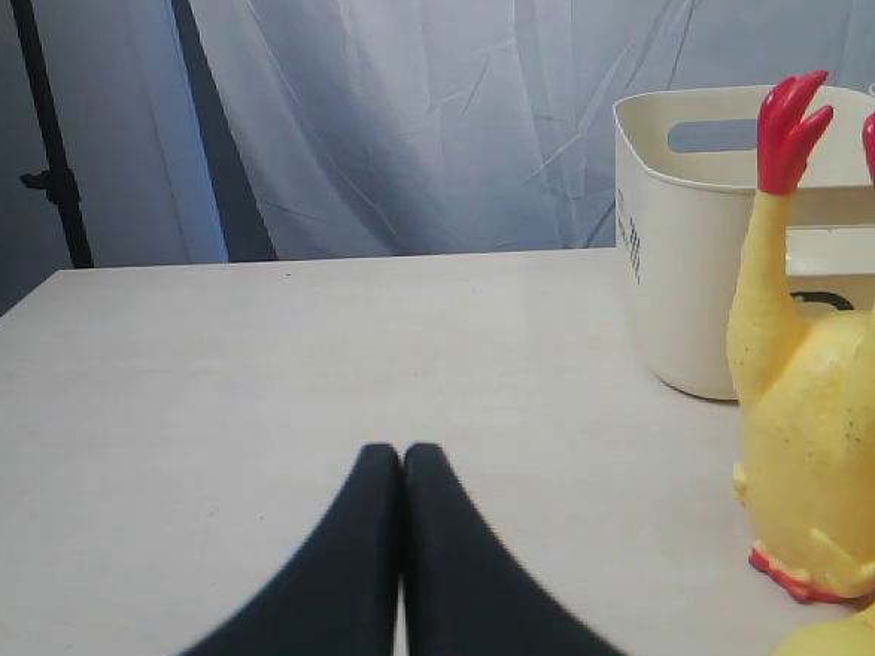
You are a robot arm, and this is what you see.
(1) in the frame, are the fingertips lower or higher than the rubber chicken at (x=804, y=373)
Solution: Lower
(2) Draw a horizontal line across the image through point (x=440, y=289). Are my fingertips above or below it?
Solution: Below
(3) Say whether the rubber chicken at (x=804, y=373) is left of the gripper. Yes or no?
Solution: No
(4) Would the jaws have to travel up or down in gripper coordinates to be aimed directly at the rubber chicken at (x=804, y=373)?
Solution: Down
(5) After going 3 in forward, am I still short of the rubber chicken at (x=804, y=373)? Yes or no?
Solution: Yes
